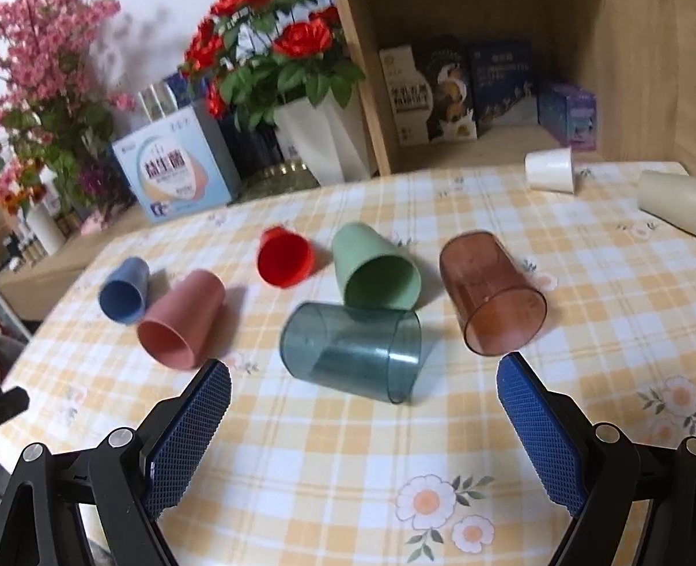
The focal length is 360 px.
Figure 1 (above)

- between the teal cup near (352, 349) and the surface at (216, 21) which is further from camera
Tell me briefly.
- the surface at (216, 21)
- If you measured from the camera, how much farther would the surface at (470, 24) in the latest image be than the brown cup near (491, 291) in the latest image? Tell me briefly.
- Around 15.3 in deeper.
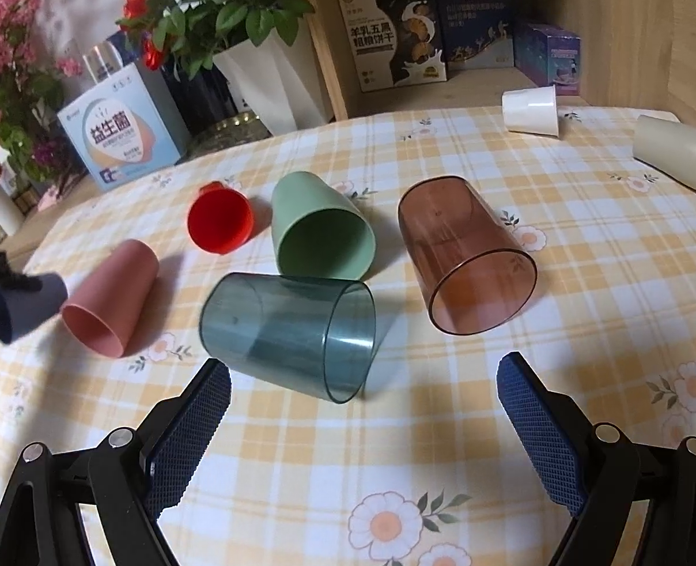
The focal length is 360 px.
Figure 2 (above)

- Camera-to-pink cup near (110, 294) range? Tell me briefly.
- Looks like 10.1 in.
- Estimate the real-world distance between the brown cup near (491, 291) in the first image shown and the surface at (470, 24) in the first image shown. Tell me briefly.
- It's about 28.9 in.
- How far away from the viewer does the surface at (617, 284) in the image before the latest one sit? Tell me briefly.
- It's roughly 10.9 in from the lens.
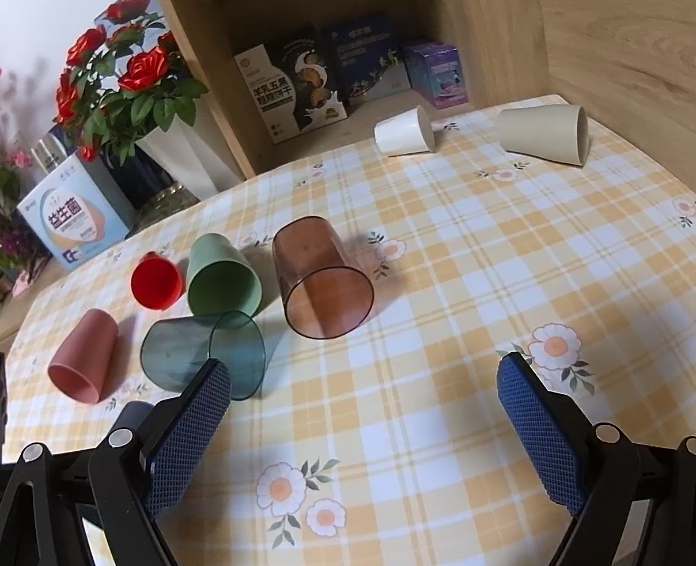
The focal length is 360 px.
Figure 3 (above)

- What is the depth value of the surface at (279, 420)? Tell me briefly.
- The surface at (279, 420) sits about 9.9 in away.
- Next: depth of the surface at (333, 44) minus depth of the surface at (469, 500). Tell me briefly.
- 18.6 in, approximately.
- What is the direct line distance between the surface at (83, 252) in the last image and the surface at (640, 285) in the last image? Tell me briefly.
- They're about 40.2 in apart.
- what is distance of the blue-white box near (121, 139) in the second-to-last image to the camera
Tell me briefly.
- Looks like 23.4 in.
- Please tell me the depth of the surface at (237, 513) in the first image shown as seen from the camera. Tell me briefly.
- I'd estimate 8.4 in.
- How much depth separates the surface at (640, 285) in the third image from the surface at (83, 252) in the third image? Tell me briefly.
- By about 19.3 in.
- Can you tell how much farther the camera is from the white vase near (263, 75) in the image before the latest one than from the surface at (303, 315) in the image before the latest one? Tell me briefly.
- 10.1 in more distance.
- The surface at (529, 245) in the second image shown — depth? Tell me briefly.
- 10.0 in or so.
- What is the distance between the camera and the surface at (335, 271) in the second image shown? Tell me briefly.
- Roughly 11.0 in.
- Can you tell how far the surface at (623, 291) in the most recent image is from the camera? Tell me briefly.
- About 8.6 in from the camera.
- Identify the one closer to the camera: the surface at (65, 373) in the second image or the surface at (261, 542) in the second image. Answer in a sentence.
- The surface at (261, 542) in the second image is in front.
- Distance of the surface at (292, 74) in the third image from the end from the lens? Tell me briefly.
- Close to 17.2 in.
